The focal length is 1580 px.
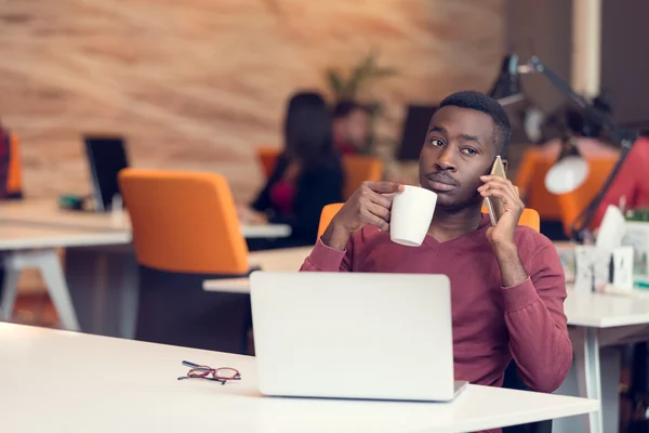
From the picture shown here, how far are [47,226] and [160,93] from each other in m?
5.18

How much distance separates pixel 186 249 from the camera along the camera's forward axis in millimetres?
5198

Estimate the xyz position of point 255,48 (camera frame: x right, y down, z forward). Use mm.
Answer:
(-540, -1321, 12438)

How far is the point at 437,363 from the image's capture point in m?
2.19

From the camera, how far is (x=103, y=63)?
11.4m

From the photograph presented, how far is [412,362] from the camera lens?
7.23 ft

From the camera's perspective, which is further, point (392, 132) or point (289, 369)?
point (392, 132)

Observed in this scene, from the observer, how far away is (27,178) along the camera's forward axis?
436 inches

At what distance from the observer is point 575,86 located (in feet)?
42.4

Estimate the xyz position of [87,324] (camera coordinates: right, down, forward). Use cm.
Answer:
(-107, 49, 715)

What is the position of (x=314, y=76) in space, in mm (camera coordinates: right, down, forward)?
(-83, -1132, 12796)

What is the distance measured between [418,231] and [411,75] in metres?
11.0

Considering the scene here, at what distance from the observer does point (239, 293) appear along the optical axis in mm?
5146

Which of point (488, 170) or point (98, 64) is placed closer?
point (488, 170)

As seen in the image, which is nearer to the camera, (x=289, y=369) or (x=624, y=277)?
(x=289, y=369)

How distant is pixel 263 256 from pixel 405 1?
8513 millimetres

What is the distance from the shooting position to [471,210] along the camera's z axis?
2960 millimetres

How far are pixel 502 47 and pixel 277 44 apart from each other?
260 cm

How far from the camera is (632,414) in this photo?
4492mm

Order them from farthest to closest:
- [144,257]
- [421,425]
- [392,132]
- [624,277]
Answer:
[392,132], [144,257], [624,277], [421,425]

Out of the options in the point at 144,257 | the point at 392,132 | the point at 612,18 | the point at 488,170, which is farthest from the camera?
the point at 392,132

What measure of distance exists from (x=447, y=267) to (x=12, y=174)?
6.76 metres

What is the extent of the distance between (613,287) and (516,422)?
203 cm
